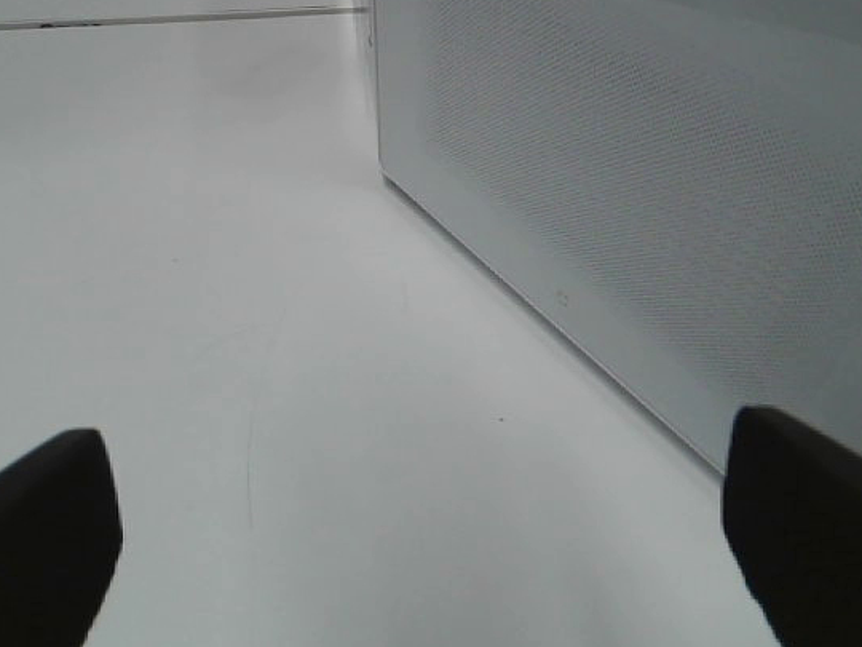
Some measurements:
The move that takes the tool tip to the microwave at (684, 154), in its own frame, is 110 millimetres right, 18 millimetres up and 222 millimetres forward.
